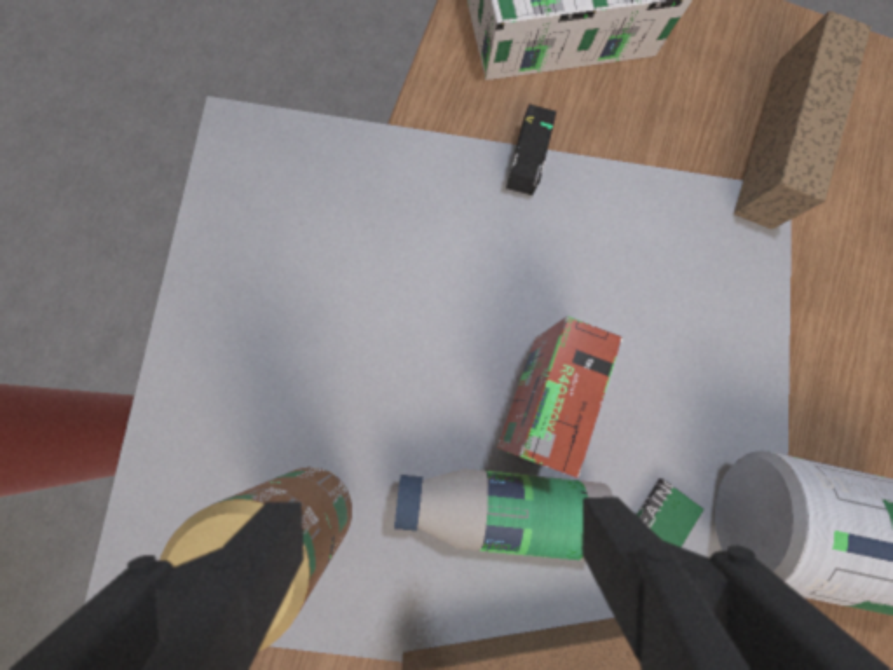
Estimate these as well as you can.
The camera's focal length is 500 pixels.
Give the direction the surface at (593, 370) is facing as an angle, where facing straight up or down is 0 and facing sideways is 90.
roughly 0 deg
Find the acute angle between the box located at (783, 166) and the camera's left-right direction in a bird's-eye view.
roughly 69 deg
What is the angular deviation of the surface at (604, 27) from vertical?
roughly 0 deg
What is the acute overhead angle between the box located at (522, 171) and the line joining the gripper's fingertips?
roughly 75 deg
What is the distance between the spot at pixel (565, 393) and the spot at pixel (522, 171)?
roughly 15.4 centimetres
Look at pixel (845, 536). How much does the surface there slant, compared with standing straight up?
roughly 88 deg
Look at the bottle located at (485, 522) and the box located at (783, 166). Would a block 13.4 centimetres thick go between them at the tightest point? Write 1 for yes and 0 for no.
1
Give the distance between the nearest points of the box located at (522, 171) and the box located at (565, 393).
roughly 10.0 centimetres
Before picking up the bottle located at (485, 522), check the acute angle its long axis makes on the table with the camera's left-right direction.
roughly 6 deg
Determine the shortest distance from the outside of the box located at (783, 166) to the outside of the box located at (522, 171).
roughly 14.1 centimetres
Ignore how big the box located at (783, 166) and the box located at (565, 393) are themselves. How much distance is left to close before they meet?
roughly 15.3 centimetres
